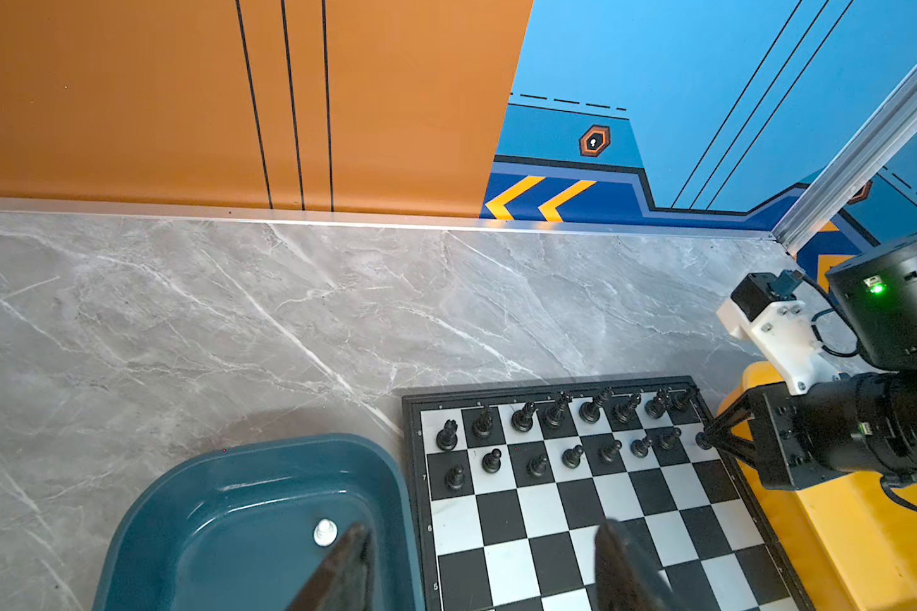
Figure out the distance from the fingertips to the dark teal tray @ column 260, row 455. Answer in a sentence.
From the fingertips, the distance to the dark teal tray @ column 260, row 455 comes to 246mm.
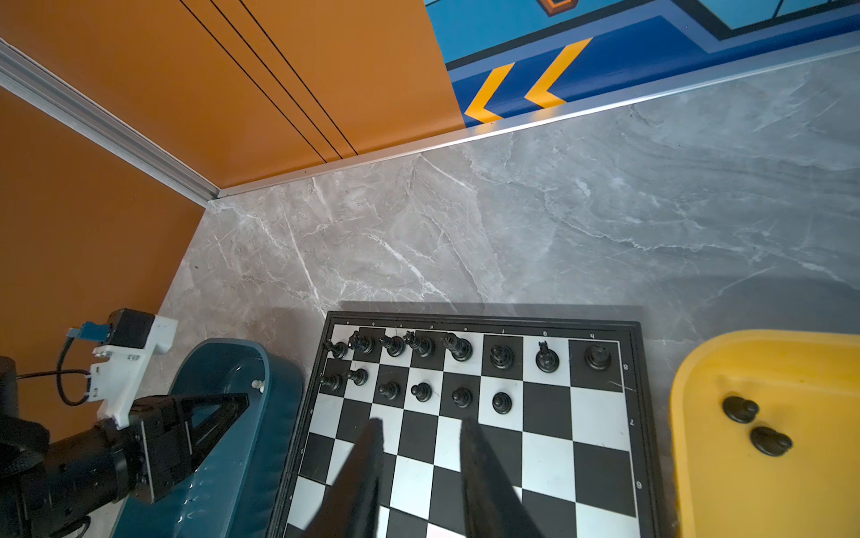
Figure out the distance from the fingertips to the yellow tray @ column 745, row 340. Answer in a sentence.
From the fingertips, the distance to the yellow tray @ column 745, row 340 comes to 199mm.
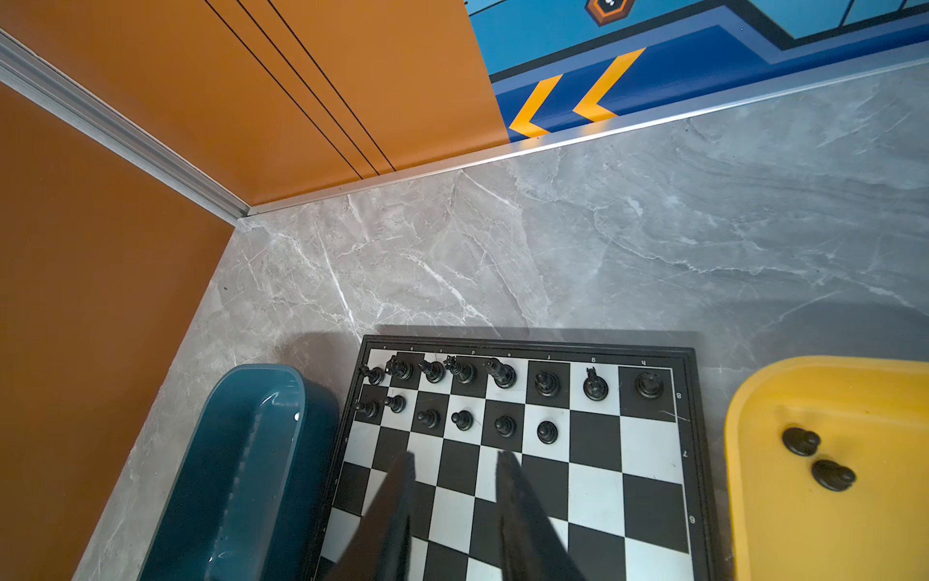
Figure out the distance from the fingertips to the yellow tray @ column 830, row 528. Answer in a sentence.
From the fingertips, the distance to the yellow tray @ column 830, row 528 comes to 255mm.
